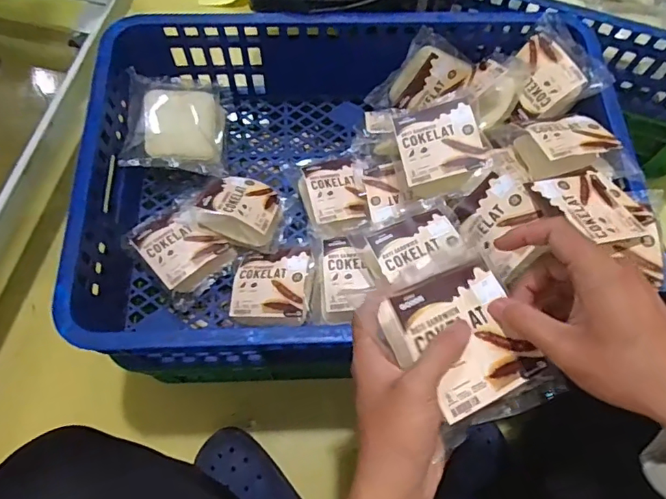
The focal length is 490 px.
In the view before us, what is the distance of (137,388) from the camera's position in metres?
0.702

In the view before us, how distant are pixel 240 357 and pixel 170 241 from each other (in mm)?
162

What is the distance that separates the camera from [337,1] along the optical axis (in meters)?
0.632

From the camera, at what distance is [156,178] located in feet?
2.197

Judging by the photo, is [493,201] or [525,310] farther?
[493,201]

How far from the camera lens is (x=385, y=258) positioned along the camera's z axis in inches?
19.68

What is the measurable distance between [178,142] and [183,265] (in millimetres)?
163

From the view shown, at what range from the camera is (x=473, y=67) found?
2.158 feet

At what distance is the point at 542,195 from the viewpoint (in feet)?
1.629

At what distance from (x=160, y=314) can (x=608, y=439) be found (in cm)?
47.5

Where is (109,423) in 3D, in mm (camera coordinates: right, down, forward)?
(-308, 240, 674)

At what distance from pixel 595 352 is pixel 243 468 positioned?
0.483m

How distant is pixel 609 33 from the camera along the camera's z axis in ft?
2.183

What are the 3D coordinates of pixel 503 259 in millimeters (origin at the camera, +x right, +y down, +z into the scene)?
(173, 10, 498)

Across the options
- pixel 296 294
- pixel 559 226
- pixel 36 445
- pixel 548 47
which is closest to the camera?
pixel 559 226

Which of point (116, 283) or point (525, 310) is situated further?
point (116, 283)

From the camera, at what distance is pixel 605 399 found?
0.288 m

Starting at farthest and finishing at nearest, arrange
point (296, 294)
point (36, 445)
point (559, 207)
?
point (296, 294) > point (559, 207) > point (36, 445)

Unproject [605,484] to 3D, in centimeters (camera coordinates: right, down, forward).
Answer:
(21.9, 18.9, 39.4)

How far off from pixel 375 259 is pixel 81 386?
18.98 inches

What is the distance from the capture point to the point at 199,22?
23.94 inches

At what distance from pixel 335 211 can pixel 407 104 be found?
0.187 meters

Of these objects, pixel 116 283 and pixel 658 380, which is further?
pixel 116 283
